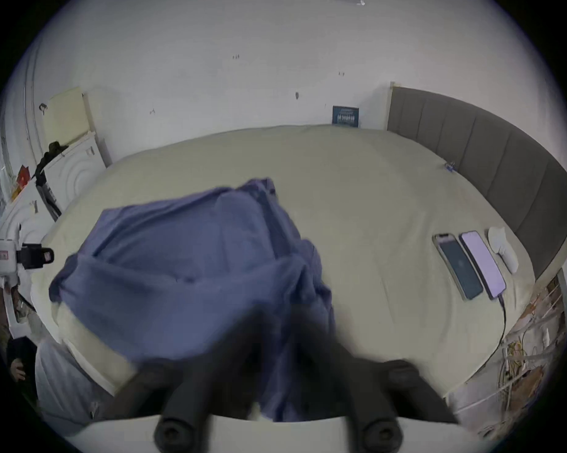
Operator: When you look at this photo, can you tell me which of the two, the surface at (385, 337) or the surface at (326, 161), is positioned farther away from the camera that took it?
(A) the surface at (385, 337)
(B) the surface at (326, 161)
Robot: B
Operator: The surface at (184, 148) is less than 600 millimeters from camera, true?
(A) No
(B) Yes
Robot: A
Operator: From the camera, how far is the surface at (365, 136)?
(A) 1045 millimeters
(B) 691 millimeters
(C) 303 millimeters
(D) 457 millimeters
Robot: B
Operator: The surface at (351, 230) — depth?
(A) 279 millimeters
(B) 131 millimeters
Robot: A
